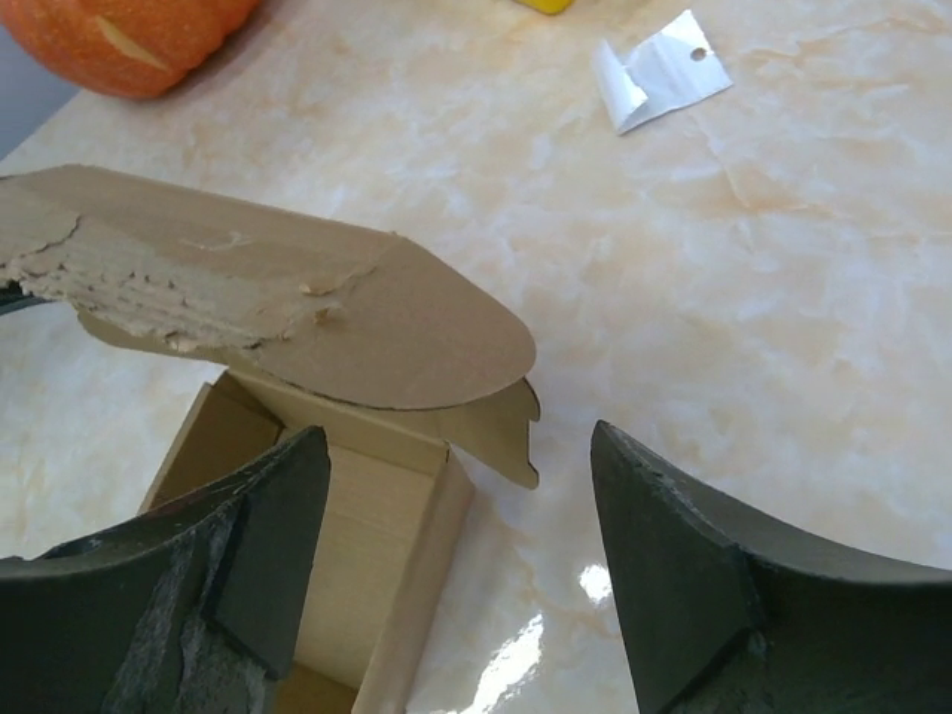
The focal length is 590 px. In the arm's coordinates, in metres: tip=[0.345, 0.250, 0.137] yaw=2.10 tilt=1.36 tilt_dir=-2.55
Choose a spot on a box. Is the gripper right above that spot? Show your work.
Box: pixel (342, 330)
Going straight down, the gripper lands at: (551, 531)
Error right in the picture ≈ -0.014 m
Error up in the picture ≈ 0.014 m
Picture right, in the arm's axes = (cos(yaw), sin(yaw)) = (cos(2.10), sin(2.10)) = (-0.505, 0.863)
Picture up, in the arm's axes = (-sin(yaw), cos(yaw)) = (-0.863, -0.505)
Move = error right · picture right + error up · picture up = -0.014 · (-0.505, 0.863) + 0.014 · (-0.863, -0.505) = (-0.005, -0.019) m
New position = tip + move = (0.345, 0.250) + (-0.005, -0.019) = (0.340, 0.231) m
Distance to move = √((-0.005)² + (-0.019)²) = 0.01965 m
Lined up (within 0.02 m)? 0.01965 < 0.02, so yes
